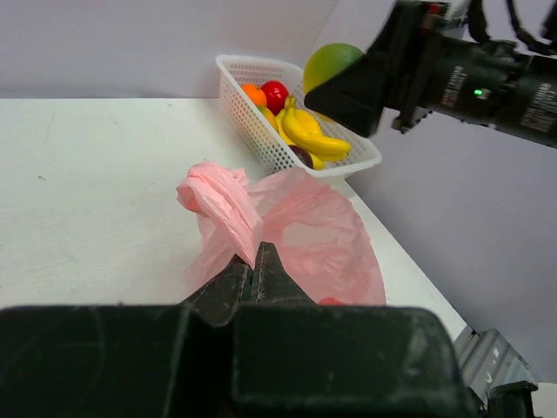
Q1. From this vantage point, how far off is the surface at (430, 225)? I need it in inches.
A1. 29.2

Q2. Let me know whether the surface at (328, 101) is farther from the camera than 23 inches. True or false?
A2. False

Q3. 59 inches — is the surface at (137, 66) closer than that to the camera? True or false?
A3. True

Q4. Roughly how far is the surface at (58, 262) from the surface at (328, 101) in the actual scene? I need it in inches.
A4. 14.3

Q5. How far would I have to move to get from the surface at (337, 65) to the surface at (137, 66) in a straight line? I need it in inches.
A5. 18.1

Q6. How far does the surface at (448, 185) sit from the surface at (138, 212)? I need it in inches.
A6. 23.4

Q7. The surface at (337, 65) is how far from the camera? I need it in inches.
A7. 12.1

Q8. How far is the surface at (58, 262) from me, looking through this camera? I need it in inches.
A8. 16.1

